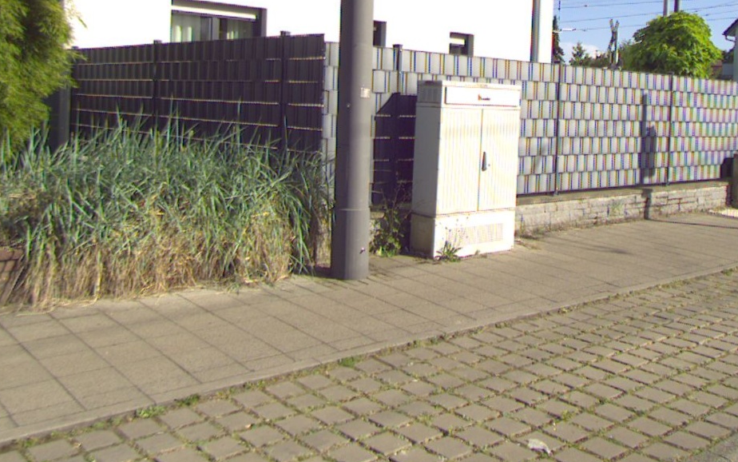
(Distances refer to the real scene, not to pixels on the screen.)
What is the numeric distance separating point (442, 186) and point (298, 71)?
1.64m

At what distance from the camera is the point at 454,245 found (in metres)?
7.28

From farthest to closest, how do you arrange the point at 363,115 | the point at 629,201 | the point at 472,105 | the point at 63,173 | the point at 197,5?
the point at 197,5 > the point at 629,201 > the point at 472,105 > the point at 363,115 > the point at 63,173

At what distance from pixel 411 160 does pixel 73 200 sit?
3.19 meters

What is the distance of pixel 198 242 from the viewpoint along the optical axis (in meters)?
5.84

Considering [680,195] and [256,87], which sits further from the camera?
[680,195]

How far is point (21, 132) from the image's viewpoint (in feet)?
29.2

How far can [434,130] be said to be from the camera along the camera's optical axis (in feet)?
23.3

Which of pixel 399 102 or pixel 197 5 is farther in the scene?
pixel 197 5

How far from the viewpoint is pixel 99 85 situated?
10.3 m

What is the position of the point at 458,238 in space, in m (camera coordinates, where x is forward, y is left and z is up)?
(7.33, -0.82, -0.06)

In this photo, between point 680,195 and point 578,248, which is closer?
point 578,248

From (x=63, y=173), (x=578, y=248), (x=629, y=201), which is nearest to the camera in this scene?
(x=63, y=173)

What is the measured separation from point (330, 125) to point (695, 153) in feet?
21.3

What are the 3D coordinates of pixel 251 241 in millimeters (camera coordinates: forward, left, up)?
(6070, 883, -70)

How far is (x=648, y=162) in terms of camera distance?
10293mm

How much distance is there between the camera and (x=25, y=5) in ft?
27.9

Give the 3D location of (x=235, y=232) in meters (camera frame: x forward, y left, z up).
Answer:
(5.95, 0.99, 0.00)

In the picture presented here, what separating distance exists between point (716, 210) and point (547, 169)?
3556 millimetres

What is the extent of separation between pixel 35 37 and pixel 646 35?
46.3 ft

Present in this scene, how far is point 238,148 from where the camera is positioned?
642 cm

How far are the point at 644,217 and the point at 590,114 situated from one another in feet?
5.38

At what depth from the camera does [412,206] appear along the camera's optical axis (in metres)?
7.38
